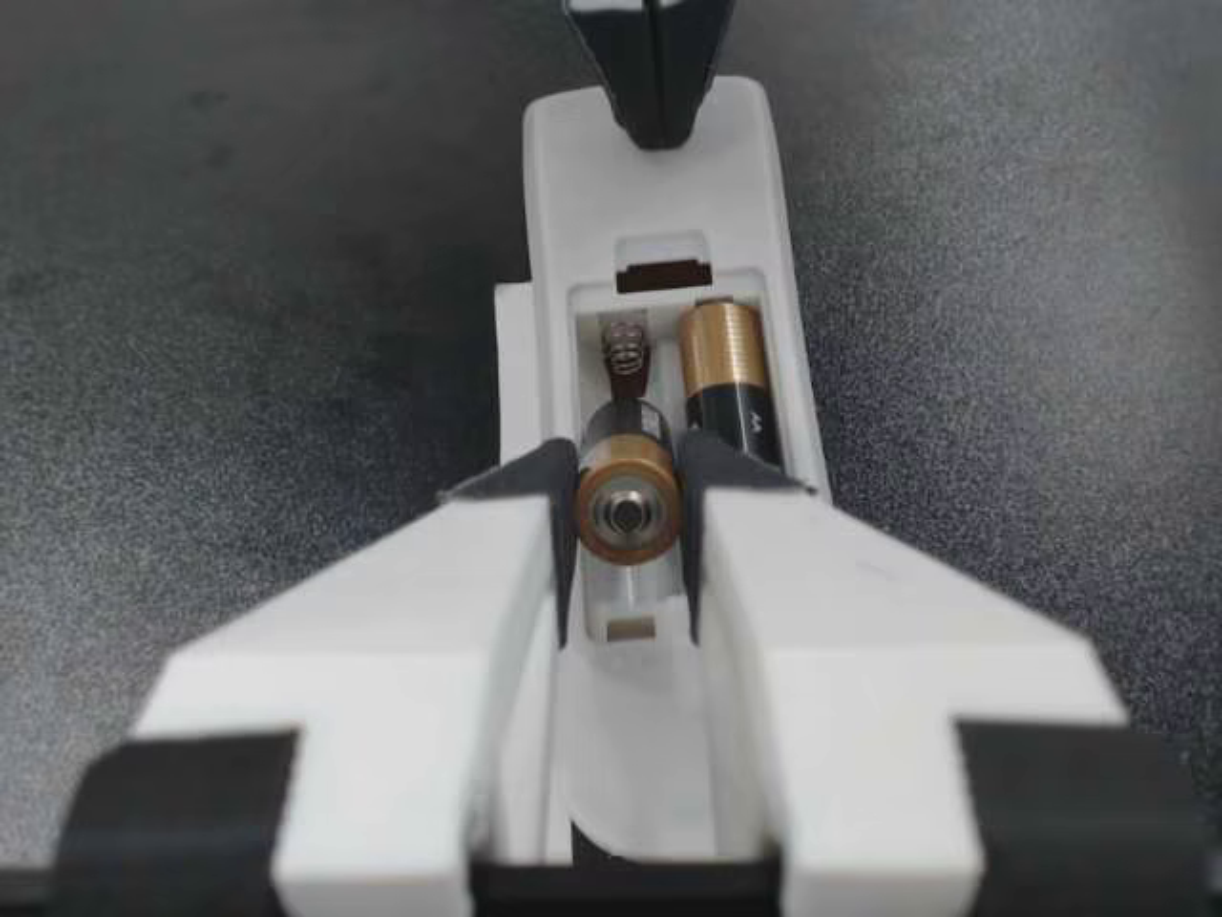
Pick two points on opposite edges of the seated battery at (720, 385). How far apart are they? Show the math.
Physical size ≈ 1.3 cm
Edges: (686, 390), (767, 379)
Size in pixels = sqrt((767 - 686)^2 + (390 - 379)^2) = 82 px
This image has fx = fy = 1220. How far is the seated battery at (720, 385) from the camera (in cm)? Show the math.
Distance = focal length * physical size / size in pixels = 1220 * 1.3 / 82 = 19.3 cm
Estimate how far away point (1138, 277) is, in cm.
22.7
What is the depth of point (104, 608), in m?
0.208
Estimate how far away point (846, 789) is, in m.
0.059
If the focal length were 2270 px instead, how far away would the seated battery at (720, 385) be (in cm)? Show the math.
Distance = focal length * physical size / size in pixels = 2270 * 1.3 / 82 = 36.0 cm
